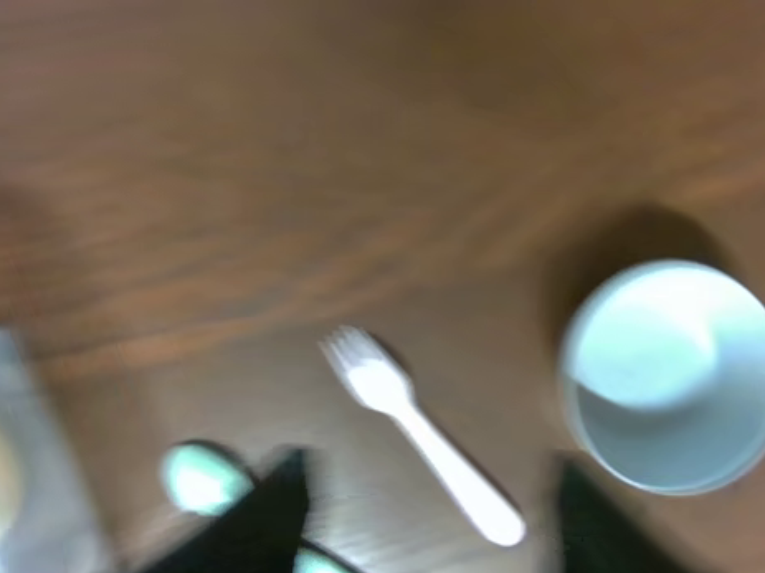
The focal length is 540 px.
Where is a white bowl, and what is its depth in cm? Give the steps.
Pixel: (674, 370)
Edge pixels: (674, 261), (674, 494)
Apparent size = 494 - 261 = 233 px
Physical size ≈ 12.8 cm
Depth = focal length * physical size / apparent size = 540 * 12.8 / 233 = 29.7 cm
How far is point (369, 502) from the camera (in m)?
0.315
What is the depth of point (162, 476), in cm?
30.6
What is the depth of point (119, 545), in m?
0.306
